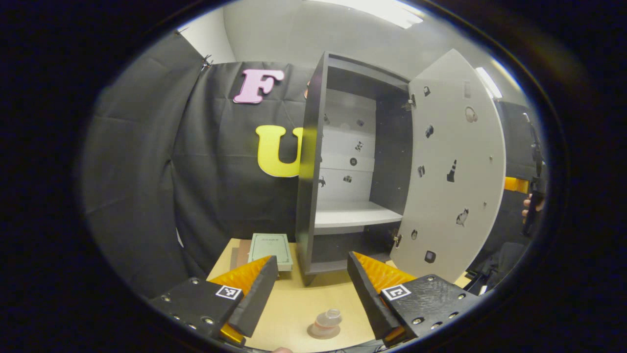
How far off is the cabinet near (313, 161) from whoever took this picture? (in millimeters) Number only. 425
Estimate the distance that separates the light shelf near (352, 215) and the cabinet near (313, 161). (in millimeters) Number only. 280
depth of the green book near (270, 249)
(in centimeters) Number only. 60.1
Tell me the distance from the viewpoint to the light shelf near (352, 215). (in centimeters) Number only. 54.8
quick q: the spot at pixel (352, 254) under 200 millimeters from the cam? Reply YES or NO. YES.
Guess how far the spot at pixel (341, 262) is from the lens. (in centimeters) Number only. 51.9
